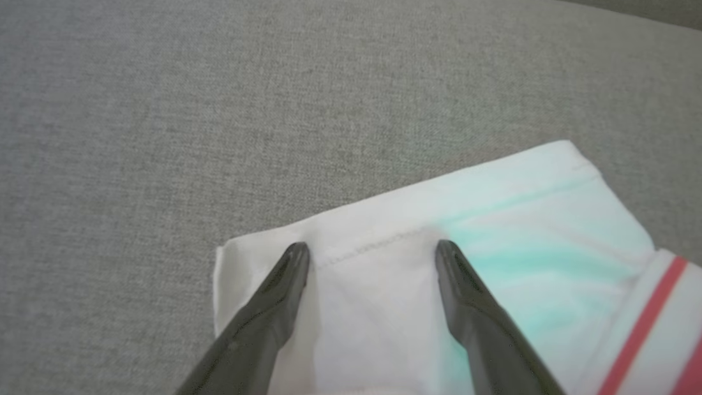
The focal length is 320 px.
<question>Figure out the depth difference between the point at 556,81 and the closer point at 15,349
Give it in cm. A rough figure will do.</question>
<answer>3 centimetres</answer>
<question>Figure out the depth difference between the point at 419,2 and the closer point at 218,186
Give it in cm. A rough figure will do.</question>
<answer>3 centimetres</answer>
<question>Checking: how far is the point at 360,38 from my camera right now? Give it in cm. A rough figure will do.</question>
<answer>13 centimetres</answer>
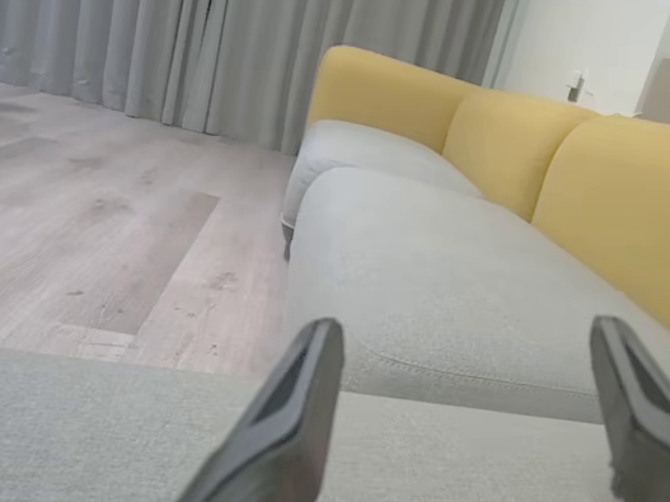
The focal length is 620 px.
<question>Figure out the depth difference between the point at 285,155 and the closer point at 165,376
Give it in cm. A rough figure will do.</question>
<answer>312 centimetres</answer>
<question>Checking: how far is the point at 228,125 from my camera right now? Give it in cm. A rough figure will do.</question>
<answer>365 centimetres</answer>
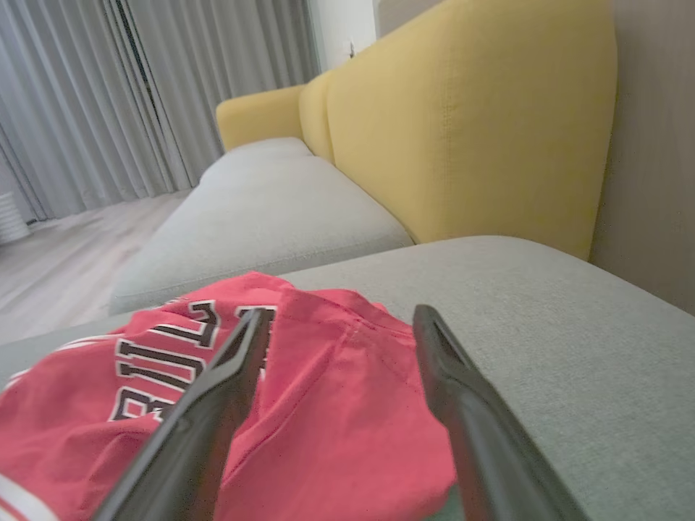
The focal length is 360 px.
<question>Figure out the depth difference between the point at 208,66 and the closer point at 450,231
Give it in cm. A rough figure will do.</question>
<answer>257 centimetres</answer>
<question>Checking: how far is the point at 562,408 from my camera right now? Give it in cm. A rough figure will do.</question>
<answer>21 centimetres</answer>
